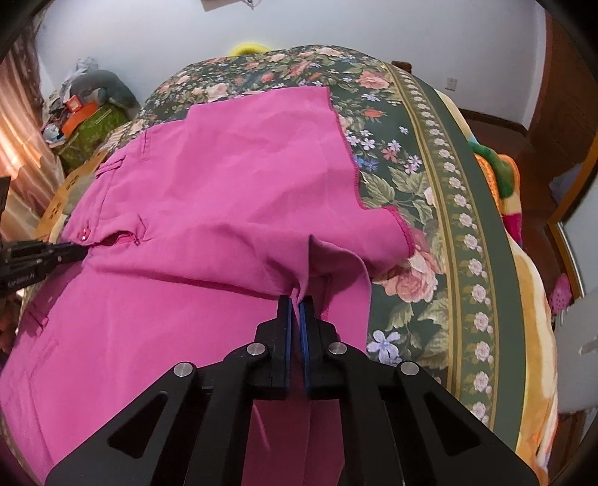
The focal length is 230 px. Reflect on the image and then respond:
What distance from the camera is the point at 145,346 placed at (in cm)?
11.4

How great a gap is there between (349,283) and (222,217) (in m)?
0.09

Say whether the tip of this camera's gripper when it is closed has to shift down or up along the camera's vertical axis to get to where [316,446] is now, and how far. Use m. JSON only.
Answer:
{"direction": "down", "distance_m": 0.062}

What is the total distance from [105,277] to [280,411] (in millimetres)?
174

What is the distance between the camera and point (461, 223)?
13.8 cm

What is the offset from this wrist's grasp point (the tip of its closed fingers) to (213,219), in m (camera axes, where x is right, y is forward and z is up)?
(-0.052, 0.015, 0.055)

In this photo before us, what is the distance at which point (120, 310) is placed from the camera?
0.433ft

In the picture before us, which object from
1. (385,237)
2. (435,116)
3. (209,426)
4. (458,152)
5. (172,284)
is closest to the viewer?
(209,426)

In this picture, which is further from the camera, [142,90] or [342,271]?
[142,90]

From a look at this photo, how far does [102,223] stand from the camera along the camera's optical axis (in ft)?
0.58

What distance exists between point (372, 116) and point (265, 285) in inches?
8.06

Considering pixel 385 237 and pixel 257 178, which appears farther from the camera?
pixel 257 178

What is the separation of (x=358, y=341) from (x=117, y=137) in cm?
111.9

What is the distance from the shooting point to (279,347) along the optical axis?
0.08m

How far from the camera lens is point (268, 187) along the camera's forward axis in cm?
16.2

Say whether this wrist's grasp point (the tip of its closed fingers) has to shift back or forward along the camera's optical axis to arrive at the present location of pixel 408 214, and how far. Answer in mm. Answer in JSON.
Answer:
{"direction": "forward", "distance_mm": 22}

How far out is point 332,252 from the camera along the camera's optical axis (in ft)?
0.37

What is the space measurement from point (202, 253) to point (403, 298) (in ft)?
0.40

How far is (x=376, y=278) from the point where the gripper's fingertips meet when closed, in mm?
52

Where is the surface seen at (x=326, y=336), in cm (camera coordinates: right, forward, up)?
(1.3, 8.5, -3.4)

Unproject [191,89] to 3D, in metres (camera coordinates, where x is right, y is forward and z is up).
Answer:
(-0.239, 0.416, 0.377)

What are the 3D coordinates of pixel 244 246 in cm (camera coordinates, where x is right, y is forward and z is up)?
(-2.7, 12.7, 0.1)

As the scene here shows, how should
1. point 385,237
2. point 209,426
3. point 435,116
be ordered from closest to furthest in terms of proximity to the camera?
point 209,426 → point 385,237 → point 435,116

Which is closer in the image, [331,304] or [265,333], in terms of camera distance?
[265,333]

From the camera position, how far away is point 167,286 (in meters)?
0.14

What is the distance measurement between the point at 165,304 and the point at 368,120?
0.800 ft

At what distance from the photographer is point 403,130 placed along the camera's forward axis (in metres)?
0.19
